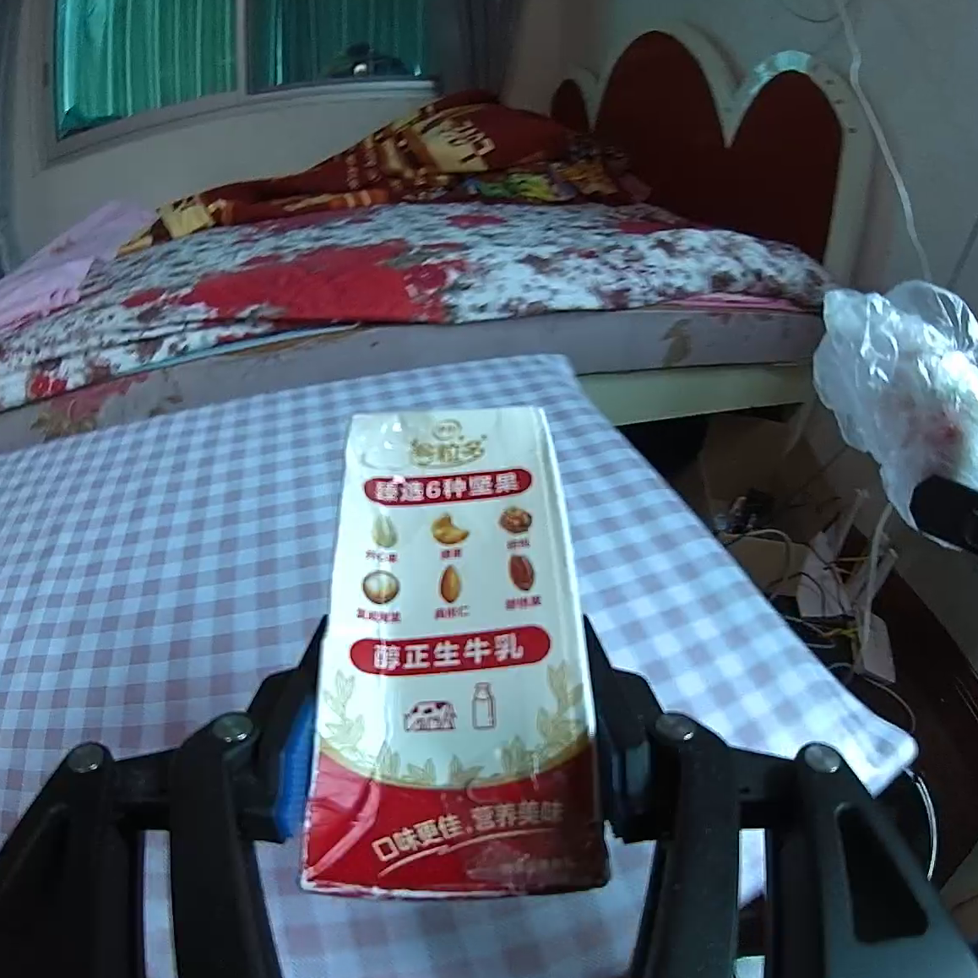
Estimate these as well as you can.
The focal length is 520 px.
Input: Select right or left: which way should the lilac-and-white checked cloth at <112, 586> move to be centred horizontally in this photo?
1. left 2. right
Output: 2.
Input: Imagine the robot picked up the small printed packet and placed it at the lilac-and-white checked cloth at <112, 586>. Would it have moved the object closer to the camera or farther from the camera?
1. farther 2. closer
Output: 1.
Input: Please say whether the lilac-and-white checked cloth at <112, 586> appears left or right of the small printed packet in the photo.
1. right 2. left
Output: 2.
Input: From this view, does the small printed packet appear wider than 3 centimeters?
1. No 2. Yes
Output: 2.
